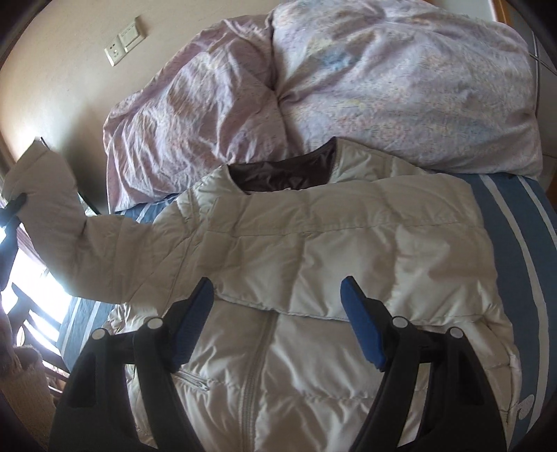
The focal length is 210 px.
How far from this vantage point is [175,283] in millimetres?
273

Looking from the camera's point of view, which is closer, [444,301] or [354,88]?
[444,301]

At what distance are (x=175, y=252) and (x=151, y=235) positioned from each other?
0.101 meters

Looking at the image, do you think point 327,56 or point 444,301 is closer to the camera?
point 444,301

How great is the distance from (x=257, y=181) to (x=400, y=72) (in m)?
0.298

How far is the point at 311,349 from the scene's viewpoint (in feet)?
0.514

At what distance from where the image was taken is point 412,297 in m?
0.148

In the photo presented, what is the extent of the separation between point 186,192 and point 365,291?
0.364 meters

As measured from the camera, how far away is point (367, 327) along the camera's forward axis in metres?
0.076

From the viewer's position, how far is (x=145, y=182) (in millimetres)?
437

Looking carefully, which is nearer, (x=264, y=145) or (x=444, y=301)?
(x=444, y=301)

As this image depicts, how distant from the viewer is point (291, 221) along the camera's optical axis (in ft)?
0.842

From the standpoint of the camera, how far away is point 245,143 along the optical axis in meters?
0.349

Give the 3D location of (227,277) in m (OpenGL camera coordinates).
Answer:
(-0.060, -0.061, -0.247)

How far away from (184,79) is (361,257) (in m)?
0.447

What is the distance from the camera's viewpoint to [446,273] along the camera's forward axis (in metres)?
0.138

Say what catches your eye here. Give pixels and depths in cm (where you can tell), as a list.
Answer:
- cream quilted puffer jacket [313, 250]: 22.0 cm
- switch plate [125, 40]
- blue striped bedspread [508, 222]

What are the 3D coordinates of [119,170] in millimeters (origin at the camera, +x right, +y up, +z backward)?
(-431, 156, -452)
